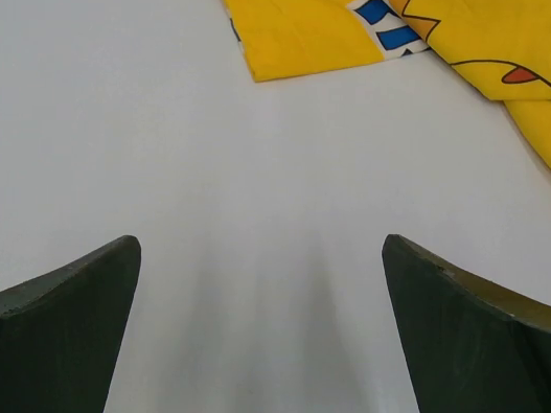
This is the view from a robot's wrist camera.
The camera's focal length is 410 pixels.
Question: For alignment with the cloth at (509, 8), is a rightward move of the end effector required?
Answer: yes

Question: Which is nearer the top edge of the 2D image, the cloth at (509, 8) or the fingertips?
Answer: the cloth at (509, 8)

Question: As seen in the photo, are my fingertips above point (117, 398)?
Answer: yes

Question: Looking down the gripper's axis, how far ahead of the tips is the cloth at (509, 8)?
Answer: 180 mm

